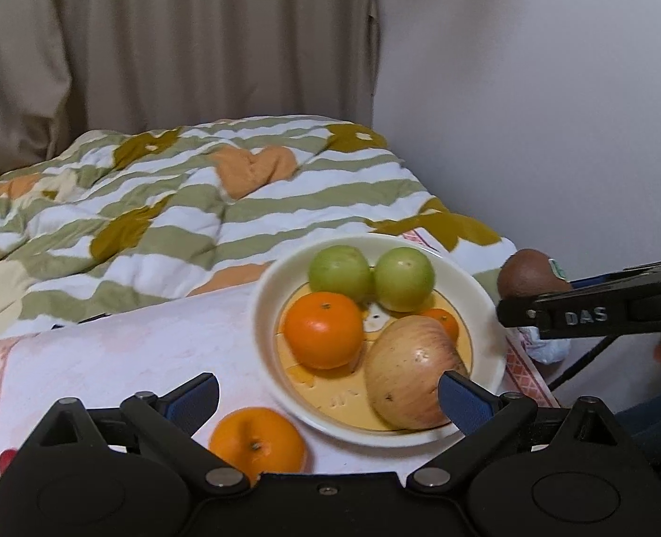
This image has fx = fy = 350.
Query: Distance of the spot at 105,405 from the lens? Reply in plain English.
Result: The depth of the spot at 105,405 is 217 mm.
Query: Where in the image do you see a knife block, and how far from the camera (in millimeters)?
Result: I can't tell, because I don't see any knife block.
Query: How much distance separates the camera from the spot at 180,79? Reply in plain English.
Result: The scene depth at the spot at 180,79 is 1089 mm.
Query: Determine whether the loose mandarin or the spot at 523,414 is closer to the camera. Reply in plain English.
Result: Of the spot at 523,414 and the loose mandarin, the one nearer the lens is the spot at 523,414.
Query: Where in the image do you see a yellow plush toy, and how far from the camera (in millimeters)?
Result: No yellow plush toy in view, so I can't say.
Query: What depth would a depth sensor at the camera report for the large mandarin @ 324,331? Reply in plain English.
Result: Seen from the camera, the large mandarin @ 324,331 lies at a depth of 234 mm.
